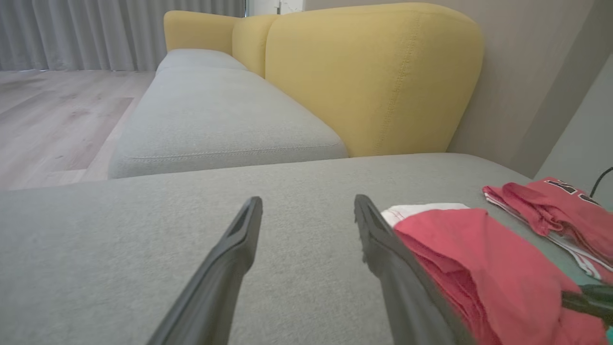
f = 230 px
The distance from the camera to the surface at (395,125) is 601 mm.
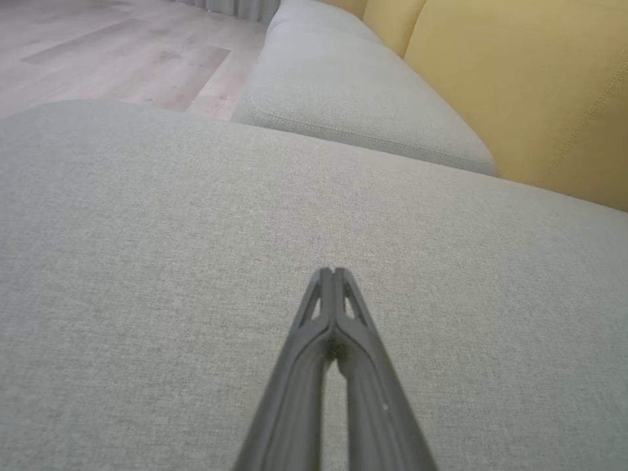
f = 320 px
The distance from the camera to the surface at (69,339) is 173 mm.
